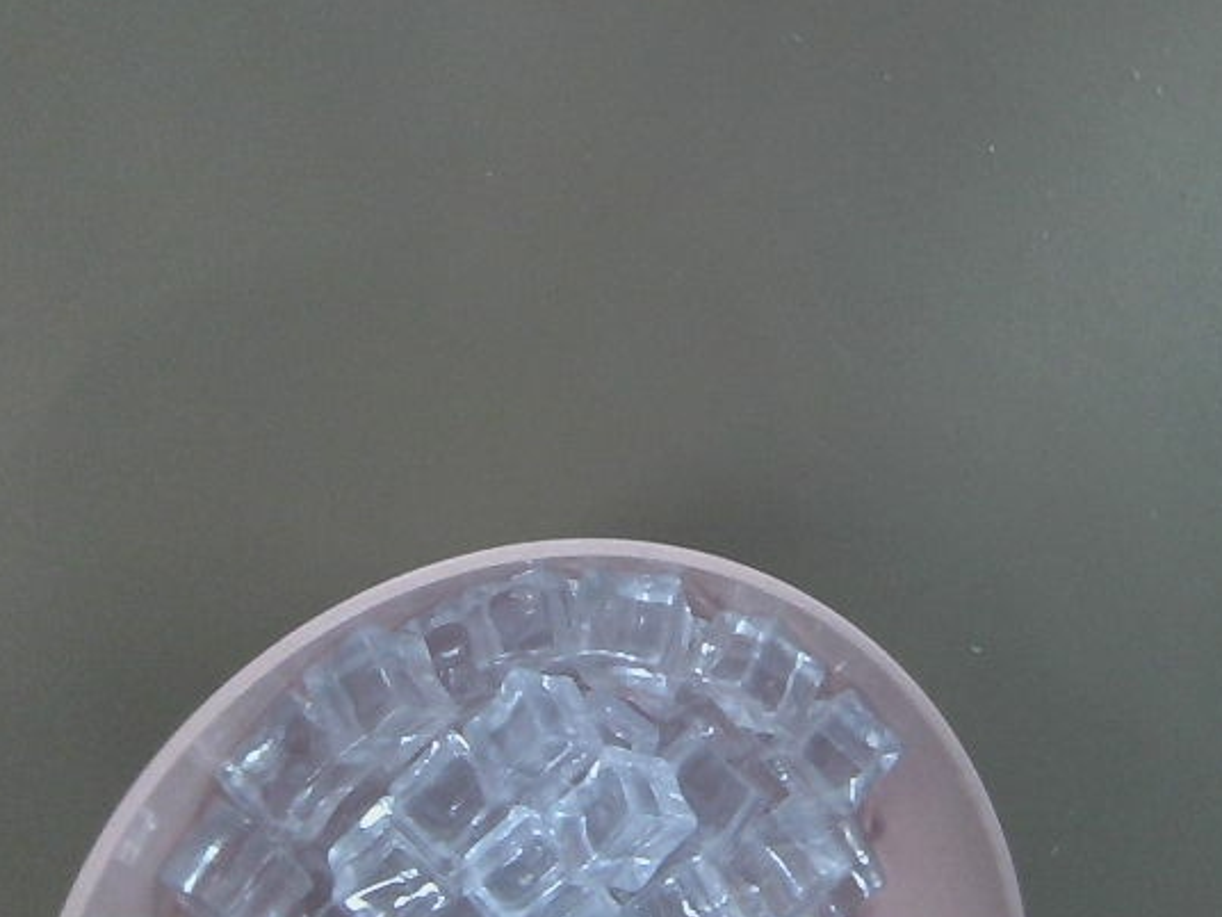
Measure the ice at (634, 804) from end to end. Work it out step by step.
Real size ≈ 3.0 cm
Opposite edges: (579, 868), (671, 764)
Size in pixels = √((671 − 579)² + (868 − 764)²) = 139 px
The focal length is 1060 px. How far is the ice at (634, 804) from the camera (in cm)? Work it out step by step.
Depth = focal length × real size / size in pixels = 1060 × 3.0 / 139 = 22.9 cm
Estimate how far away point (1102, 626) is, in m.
0.348
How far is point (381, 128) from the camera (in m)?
0.307
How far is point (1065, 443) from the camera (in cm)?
35.0
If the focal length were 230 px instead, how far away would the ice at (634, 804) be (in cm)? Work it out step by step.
Depth = focal length × real size / size in pixels = 230 × 3.0 / 139 = 5.0 cm
